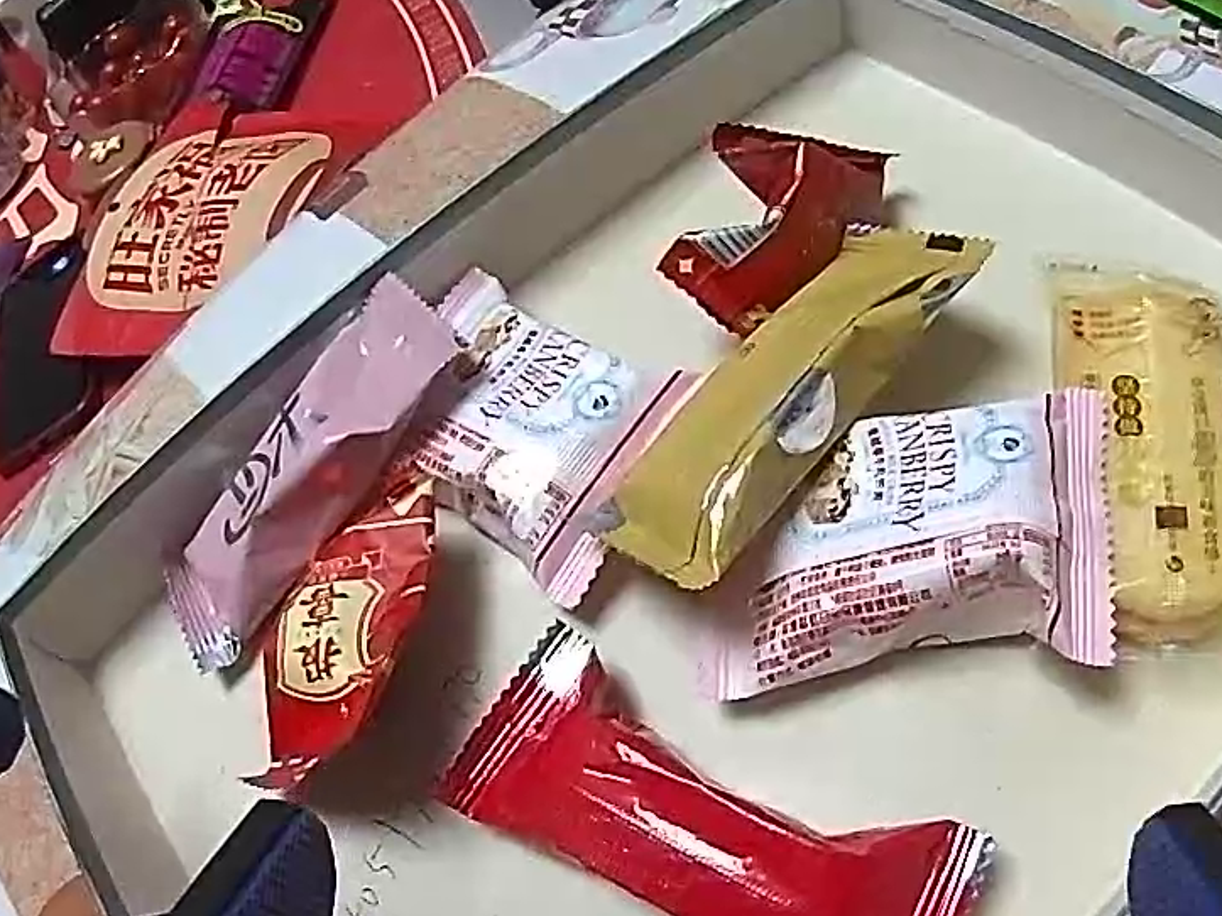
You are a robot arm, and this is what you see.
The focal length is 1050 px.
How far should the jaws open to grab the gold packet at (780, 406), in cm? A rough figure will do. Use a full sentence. Edge to edge, the gold packet at (780, 406) spans 3 cm.
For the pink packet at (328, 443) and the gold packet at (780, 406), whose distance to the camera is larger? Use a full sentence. For the pink packet at (328, 443) versus the gold packet at (780, 406), the deeper object is the pink packet.
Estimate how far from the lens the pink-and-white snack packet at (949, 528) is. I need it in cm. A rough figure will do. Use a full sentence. Looking through the camera, the pink-and-white snack packet at (949, 528) is about 17 cm away.
